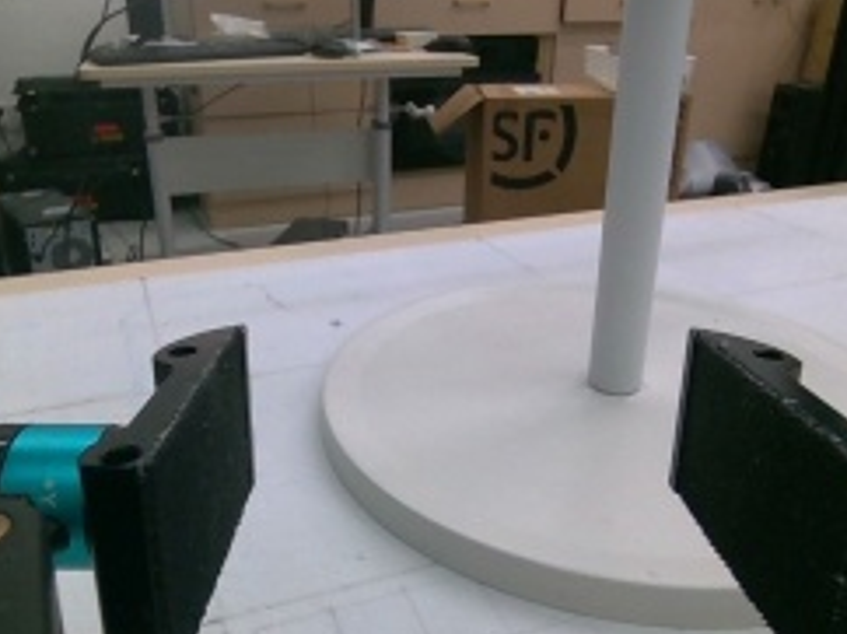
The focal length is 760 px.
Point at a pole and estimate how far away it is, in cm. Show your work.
Position in the image: (638, 155)
Endpoints: (609, 155), (671, 163)
Size in the image = √((671 − 609)² + (163 − 155)²) = 63 px
Actual size ≈ 1.9 cm
Depth = focal length × actual size ÷ size in the image = 760 × 1.9 ÷ 63 = 22.9 cm
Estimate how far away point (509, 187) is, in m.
1.862
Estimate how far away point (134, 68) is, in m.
1.380
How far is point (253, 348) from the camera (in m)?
0.324
